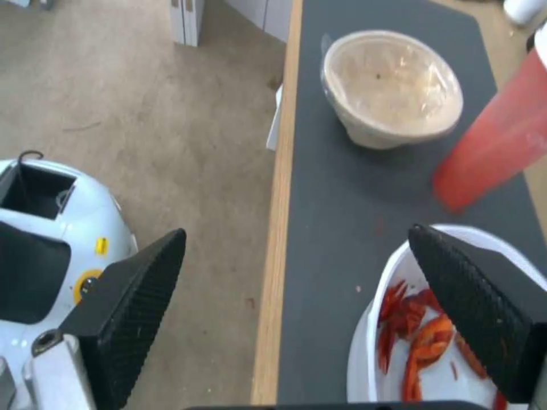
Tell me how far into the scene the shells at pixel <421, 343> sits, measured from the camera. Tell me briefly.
The depth is 30.3 cm.
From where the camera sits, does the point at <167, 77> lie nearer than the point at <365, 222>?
no
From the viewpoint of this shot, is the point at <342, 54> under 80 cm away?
yes
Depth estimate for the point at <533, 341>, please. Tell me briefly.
The depth is 7.0 cm.
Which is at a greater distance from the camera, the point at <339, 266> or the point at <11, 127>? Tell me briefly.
The point at <11, 127>, I'd say.
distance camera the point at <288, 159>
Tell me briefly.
Close to 37.8 cm.
